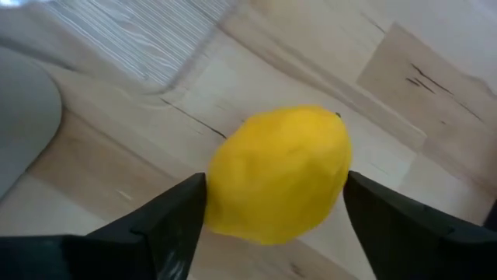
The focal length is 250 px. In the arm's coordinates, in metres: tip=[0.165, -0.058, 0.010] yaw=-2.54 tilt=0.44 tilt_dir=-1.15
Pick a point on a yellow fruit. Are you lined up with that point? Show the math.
Yellow fruit: pixel (280, 175)
Where the gripper would land: (276, 183)
Error right in the picture ≈ -0.002 m
Error up in the picture ≈ 0.005 m
Picture right, in the arm's axes = (cos(yaw), sin(yaw)) = (cos(-2.54), sin(-2.54)) = (-0.824, -0.566)
Picture up, in the arm's axes = (-sin(yaw), cos(yaw)) = (0.566, -0.824)
Move = error right × picture right + error up × picture up = -0.002 × (-0.824, -0.566) + 0.005 × (0.566, -0.824) = (0.004, -0.003) m
Goal = tip + move = (0.165, -0.058) + (0.004, -0.003) = (0.169, -0.061) m
Length of the move = √(0.004² + (-0.003)²) = 0.005 m
Lined up (within 0.02 m)? 0.005 < 0.02, so yes
